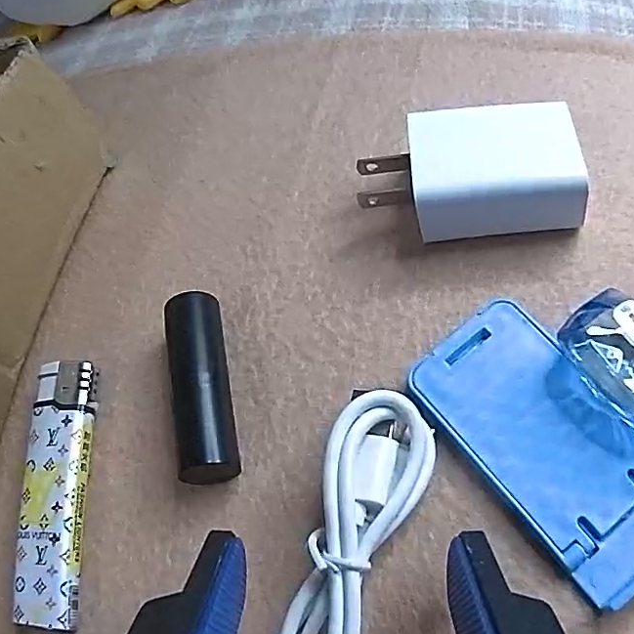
Vertically in the frame, which direction is the black cylinder from the white charger: down or up? Answer: down
In the photo, is the white charger right or left of the patterned lighter? Answer: right
Is a finger opening of 40 mm wide enough for the black cylinder? Answer: yes
When the black cylinder is moved to the white charger, does it go right or left in the photo? Answer: right
The white charger remains still. In the picture, must the patterned lighter travel down or up to get to it? Answer: up
